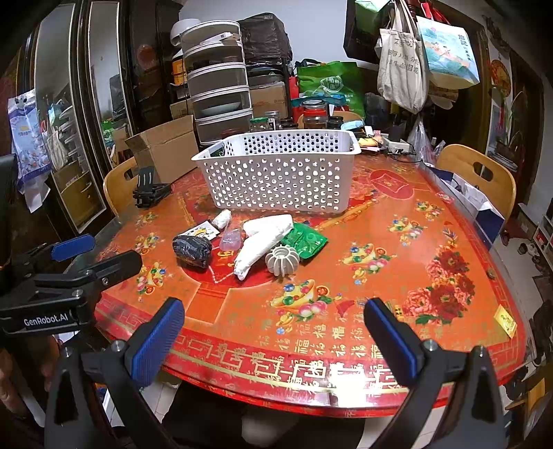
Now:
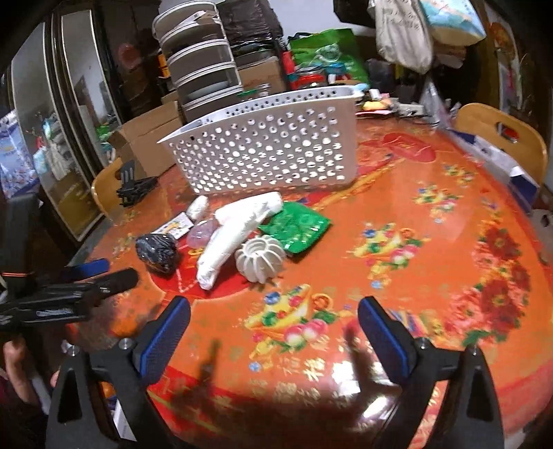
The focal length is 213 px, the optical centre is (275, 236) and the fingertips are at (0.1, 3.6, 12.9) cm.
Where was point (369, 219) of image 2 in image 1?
[354, 240]
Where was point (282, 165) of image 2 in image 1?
[295, 195]
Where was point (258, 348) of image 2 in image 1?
[281, 319]
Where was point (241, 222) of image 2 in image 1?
[272, 234]
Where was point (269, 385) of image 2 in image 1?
[291, 342]
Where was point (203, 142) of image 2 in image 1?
[235, 168]
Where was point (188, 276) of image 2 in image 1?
[220, 271]
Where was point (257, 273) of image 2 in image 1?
[282, 269]
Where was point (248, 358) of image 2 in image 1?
[275, 325]
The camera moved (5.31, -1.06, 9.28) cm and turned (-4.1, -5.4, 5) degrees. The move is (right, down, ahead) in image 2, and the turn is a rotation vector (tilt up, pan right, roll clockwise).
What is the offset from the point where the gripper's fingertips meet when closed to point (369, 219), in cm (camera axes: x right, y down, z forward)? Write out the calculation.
In image 1: (354, 240)
Lens distortion: small
Without the rotation = (354, 240) rotated by (4.1, 5.4, -5) degrees = (377, 216)
Shift in x = 377 − 369 = 8 px, too small to triangulate
Depth by eye ≈ 23.0 cm
Right of the camera ≈ 10.9 cm
Down from the camera ≈ -2.0 cm
From the fingertips = (right, down, depth) − fingertips = (10.9, -2.0, 23.0) − (0.1, 3.6, 12.9) = (10.8, -5.6, 10.1) cm
Between the fingers? no
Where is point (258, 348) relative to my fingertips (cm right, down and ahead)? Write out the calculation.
In image 1: (281, 319)
Lens distortion: too large to triangulate
Depth by eye ≈ 15.6 cm
Right of the camera ≈ -1.4 cm
Down from the camera ≈ 9.1 cm
From the fingertips = (right, down, depth) − fingertips = (-1.4, 9.1, 15.6) − (0.1, 3.6, 12.9) = (-1.5, 5.5, 2.7) cm
Between the fingers? no
